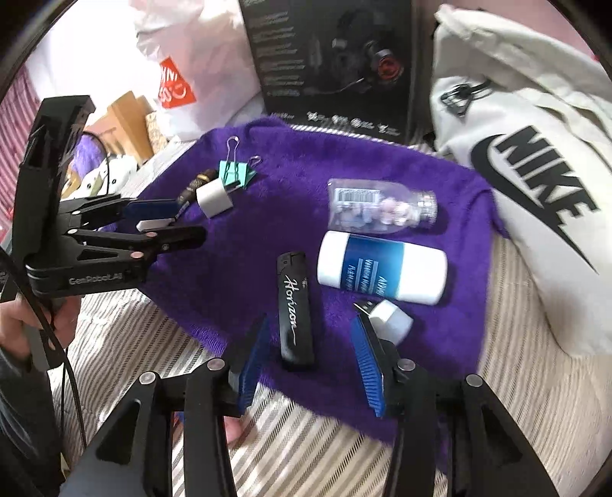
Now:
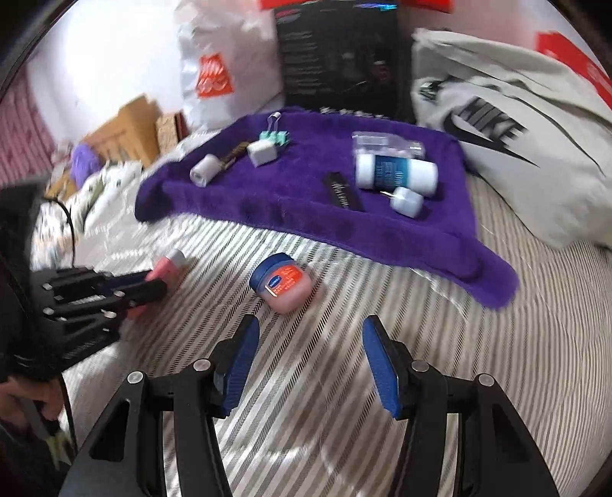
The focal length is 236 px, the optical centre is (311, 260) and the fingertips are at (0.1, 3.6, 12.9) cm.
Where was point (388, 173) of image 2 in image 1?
[365, 279]
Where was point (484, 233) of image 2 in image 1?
[492, 355]
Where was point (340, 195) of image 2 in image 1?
[290, 306]
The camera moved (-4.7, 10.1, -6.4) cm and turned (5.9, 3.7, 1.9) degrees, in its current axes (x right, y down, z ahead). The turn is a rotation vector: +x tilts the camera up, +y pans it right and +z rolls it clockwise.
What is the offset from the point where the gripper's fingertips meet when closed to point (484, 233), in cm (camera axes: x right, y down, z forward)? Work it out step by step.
Match in image 1: (492, 355)
Lens distortion: too large to triangulate
Depth by eye ≈ 18.1 cm
Right of the camera ≈ 16.7 cm
Down from the camera ≈ -2.6 cm
From the fingertips = (right, down, depth) - fingertips = (16.7, -2.6, 18.1) - (0.1, 3.6, 12.9) = (16.6, -6.2, 5.2) cm
Between the fingers? no
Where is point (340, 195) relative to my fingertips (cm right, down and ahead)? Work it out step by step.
Match in image 1: (290, 306)
Lens distortion: small
Without the rotation = (290, 306) rotated by (-5.9, -3.7, -1.9) degrees = (276, 333)
Shift in y = 333 - 195 = 138 px
Pixels from centre = 333 - 260 = 73 px
Depth = (focal length * move down - pixels from centre * move ahead) / shift = (236 * 10.1 - 73 * (-6.4)) / 138 = (2383.6 - (-467.2)) / 138 = 2850.8 / 138 = 20.7 cm
Right of the camera = (x - centre x) * depth / focal length = (340 - 311) * 20.7 / 236 = 2.5 cm
Down from the camera = (y - centre y) * depth / focal length = (195 - 260) * 20.7 / 236 = -5.7 cm
From the fingertips = (right, down, depth) - fingertips = (2.5, -5.7, 20.7) - (0.1, 3.6, 12.9) = (2.4, -9.3, 7.8) cm
Between the fingers? no
